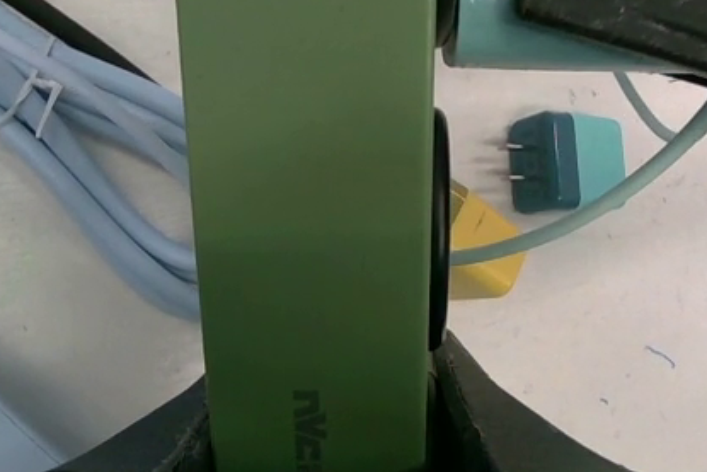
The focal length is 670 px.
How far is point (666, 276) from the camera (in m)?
0.332
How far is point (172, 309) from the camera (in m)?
0.204
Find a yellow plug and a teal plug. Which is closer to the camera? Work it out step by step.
Yellow plug: at (479, 224), depth ≈ 22.3 cm
Teal plug: at (568, 159), depth ≈ 26.8 cm
Comparison: 22.3 < 26.8
Answer: yellow plug
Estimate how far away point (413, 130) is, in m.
0.074
